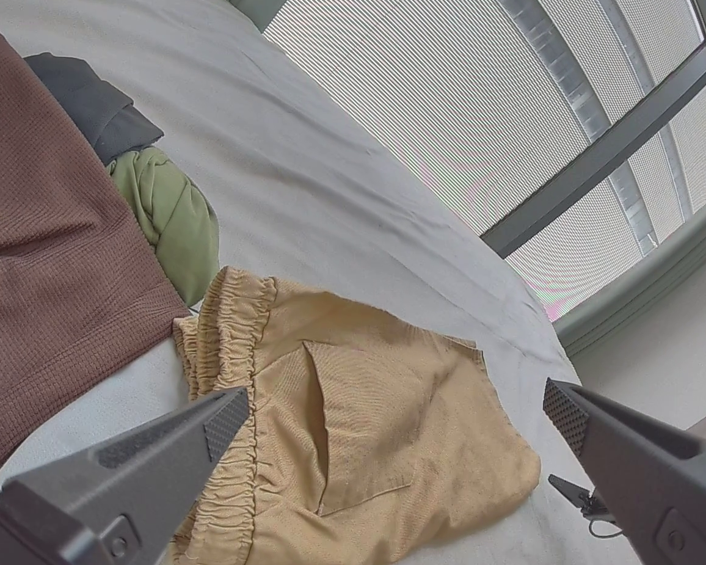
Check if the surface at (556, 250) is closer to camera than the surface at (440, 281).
nope
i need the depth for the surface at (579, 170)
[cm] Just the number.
115.7
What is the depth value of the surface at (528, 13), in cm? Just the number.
78.7
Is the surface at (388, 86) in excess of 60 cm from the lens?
yep
